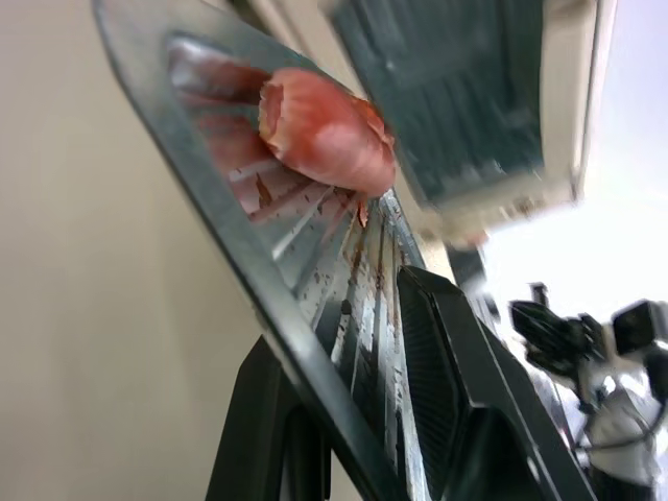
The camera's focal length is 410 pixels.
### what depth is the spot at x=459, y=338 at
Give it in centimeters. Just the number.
6.5

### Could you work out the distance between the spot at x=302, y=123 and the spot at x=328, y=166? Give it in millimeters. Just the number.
10

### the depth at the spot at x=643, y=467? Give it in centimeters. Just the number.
37.6

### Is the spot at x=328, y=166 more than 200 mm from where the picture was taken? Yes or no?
No

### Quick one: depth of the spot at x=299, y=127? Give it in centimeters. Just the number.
7.3

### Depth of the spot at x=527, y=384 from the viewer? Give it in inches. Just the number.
2.5

